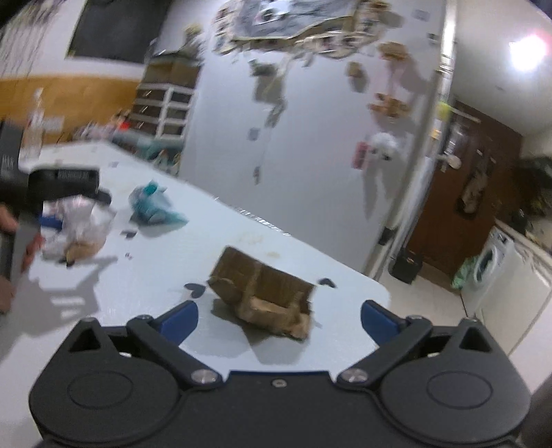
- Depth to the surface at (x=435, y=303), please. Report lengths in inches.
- Estimated at 77.1 in.
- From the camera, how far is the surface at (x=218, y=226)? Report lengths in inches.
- I'd estimate 17.9 in.
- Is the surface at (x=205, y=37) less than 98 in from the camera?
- yes
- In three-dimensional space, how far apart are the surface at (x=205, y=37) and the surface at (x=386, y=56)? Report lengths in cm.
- Around 102.5 cm.
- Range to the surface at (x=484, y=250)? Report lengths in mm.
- That's 2034 mm.
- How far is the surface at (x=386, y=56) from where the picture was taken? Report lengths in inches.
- Looks like 28.2 in.
